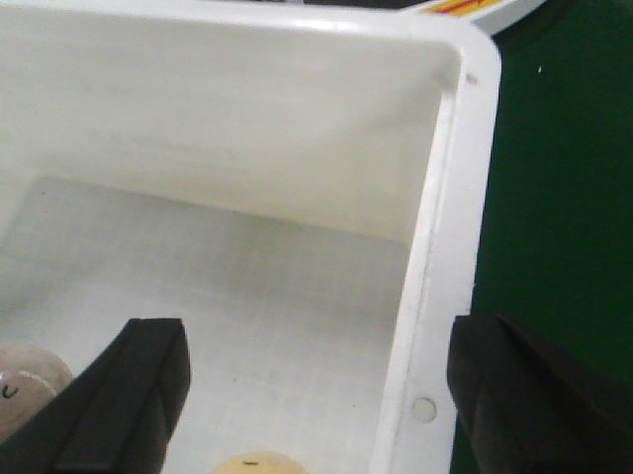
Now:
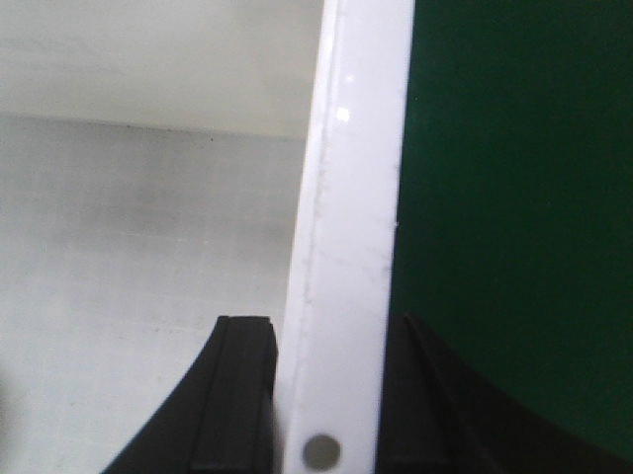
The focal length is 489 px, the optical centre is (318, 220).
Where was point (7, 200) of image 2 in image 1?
[130, 259]
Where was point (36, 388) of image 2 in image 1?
hidden
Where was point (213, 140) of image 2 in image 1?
[299, 229]
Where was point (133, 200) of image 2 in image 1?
[230, 270]
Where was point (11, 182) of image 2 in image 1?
[136, 245]
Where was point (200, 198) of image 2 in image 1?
[284, 274]
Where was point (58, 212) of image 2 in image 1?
[170, 273]
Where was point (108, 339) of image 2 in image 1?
[194, 382]
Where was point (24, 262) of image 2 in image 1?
[136, 310]
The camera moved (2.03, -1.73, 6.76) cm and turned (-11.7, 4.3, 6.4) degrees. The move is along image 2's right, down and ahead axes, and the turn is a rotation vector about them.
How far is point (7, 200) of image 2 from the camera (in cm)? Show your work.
Match in image 1: (130, 259)
Lens distortion: small
Corrected for the turn = (130, 259) rotated by (11.7, -4.3, -6.4) degrees = (87, 182)
Disparity in x = 87 − 7 = 80 px
Pixels from centre = 87 − 318 = -231 px
Depth = (focal length × move right − pixels from centre × move ahead) / disparity = (489 × 2.03 − (-231) × 6.76) / 80 = (992.67 − (-1561.56)) / 80 = 2554.23 / 80 = 31.9 cm
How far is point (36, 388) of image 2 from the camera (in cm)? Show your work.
Match in image 1: hidden, so can't triangulate
Depth by eye ≈ 29.6 cm
